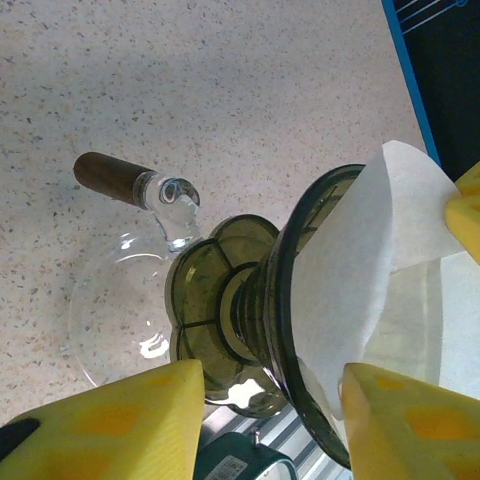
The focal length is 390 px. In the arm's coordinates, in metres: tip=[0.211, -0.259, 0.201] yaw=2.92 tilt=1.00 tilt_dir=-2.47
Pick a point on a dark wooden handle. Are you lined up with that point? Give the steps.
Dark wooden handle: at (108, 175)
Where the gripper would land if lowered vertically: (49, 352)
Offset right in the image ≈ 0.000 m
Offset up in the image ≈ 0.091 m
Image right, in the arm's axes = (cos(yaw), sin(yaw)) = (cos(2.92), sin(2.92)) = (-0.976, 0.220)
Image up, in the arm's axes = (-sin(yaw), cos(yaw)) = (-0.220, -0.976)
Move = offset right × image right + offset up × image up = 0.000 × (-0.976, 0.220) + 0.091 × (-0.220, -0.976) = (-0.020, -0.089) m
Goal = tip + move = (0.211, -0.259) + (-0.020, -0.089) = (0.191, -0.348) m
Distance to move = √((-0.020)² + (-0.089)²) = 0.091 m
Lined up (within 0.02 m)? 0.091 ≥ 0.02, so no
